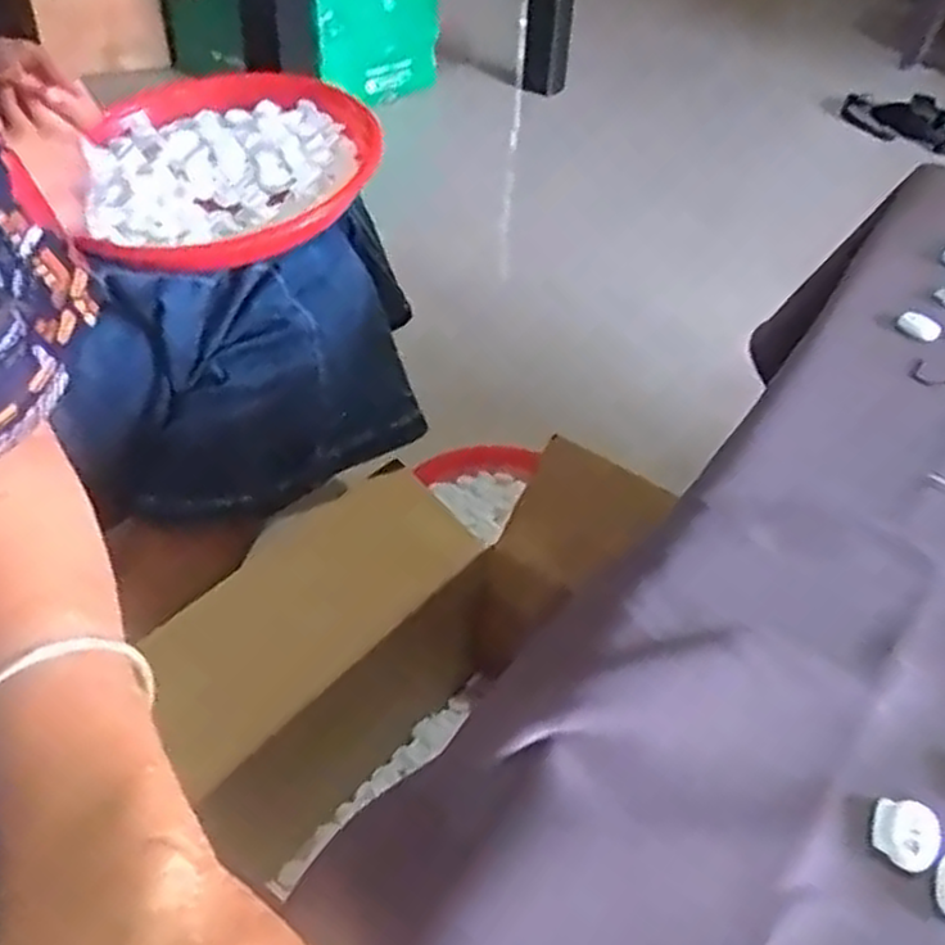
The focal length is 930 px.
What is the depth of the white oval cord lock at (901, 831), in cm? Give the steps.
Opposite edges: (906, 799), (907, 873)
Real size ≈ 2.3 cm
Apparent size = √((907 - 906)² + (873 - 799)²) = 74 px
Distance = focal length · real size / apparent size = 930 · 2.3 / 74 = 28.9 cm
